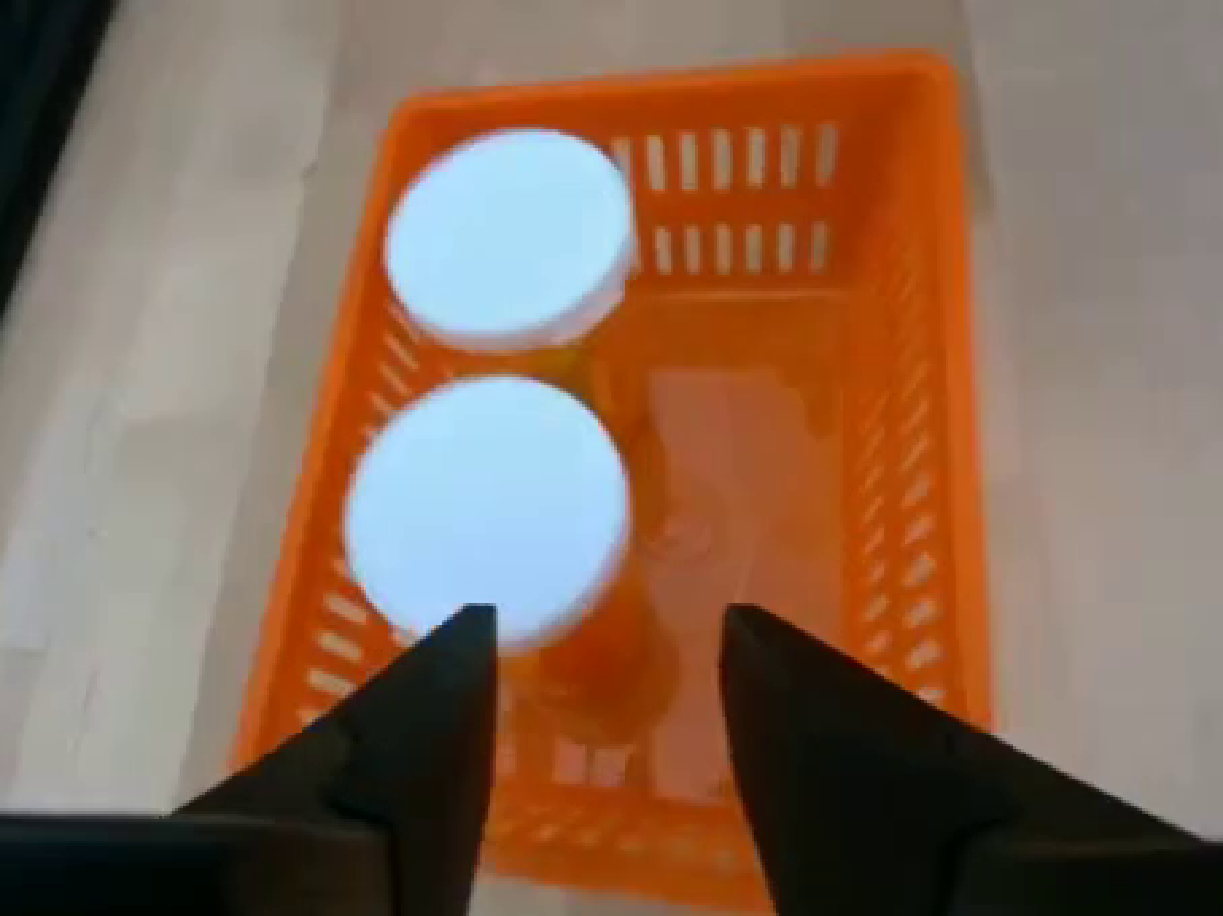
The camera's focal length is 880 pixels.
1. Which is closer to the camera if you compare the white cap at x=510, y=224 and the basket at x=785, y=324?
The white cap
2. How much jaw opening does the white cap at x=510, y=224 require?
4.6 cm
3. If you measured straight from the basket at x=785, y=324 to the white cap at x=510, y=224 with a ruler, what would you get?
8.2 cm
